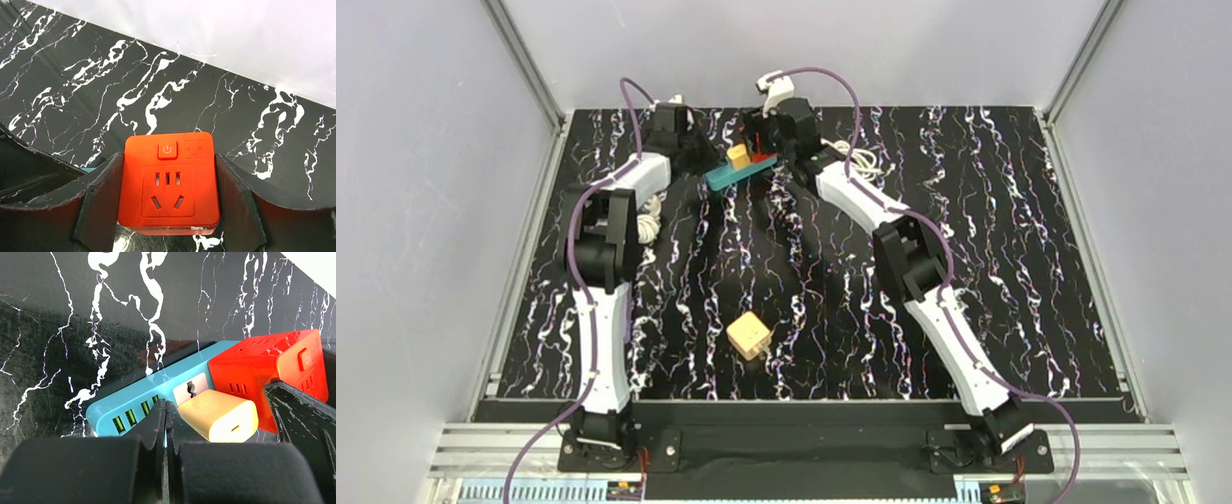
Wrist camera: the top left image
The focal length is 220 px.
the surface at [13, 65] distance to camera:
34.1 centimetres.
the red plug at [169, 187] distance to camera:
12.9 centimetres.
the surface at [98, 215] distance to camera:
9.5 centimetres.
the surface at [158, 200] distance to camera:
12.6 centimetres.
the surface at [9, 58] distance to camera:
34.8 centimetres.
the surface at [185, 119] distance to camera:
26.0 centimetres.
